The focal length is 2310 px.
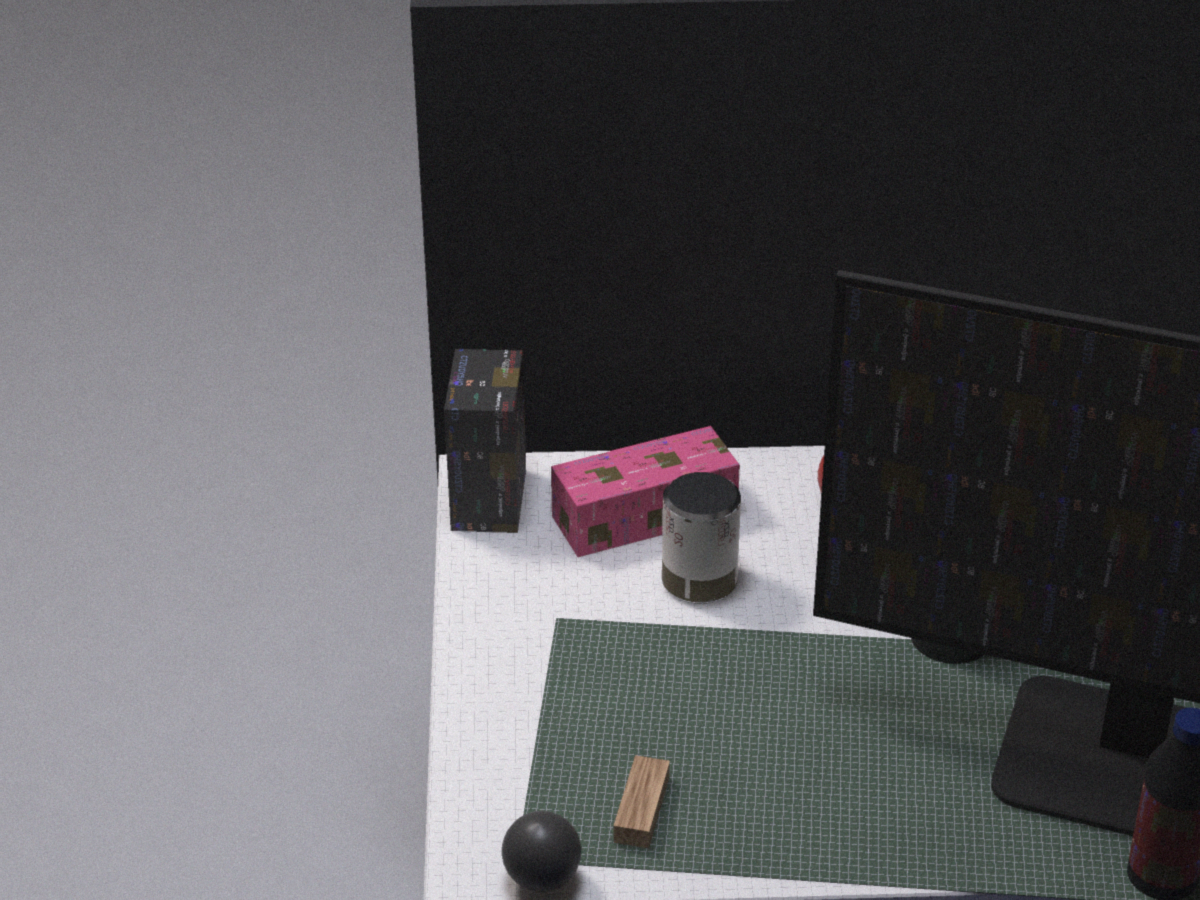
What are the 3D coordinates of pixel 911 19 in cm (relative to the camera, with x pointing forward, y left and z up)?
(226.2, -30.5, 42.1)

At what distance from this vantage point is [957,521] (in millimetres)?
1952

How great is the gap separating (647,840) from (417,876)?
123.9 centimetres

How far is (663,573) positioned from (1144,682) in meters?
0.48

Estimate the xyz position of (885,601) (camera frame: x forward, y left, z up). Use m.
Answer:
(2.030, -0.251, -0.133)

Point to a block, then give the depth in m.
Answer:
(641, 801), 1.990 m

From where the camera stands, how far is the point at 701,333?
97.52 inches

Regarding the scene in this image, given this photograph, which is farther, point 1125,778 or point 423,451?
point 423,451

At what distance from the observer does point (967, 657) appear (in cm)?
215.6

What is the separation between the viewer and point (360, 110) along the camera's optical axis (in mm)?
4865

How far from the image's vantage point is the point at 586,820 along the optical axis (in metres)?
2.00

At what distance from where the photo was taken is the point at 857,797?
2021 millimetres

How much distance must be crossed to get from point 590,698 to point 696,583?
0.548ft

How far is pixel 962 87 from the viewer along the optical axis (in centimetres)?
230.9

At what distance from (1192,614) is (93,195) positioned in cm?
312.6

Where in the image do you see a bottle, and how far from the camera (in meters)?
(1170, 816), 1.868 meters

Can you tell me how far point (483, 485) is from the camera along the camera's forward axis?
228.2 cm

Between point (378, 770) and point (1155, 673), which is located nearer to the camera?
point (1155, 673)

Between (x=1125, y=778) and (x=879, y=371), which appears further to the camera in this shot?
(x=1125, y=778)
